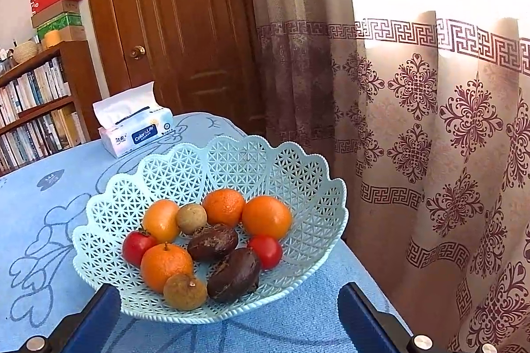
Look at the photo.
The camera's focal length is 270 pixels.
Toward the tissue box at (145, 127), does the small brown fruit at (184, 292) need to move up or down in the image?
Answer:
up
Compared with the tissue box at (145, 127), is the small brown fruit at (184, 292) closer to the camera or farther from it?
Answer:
closer
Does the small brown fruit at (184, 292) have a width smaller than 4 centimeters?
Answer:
Yes
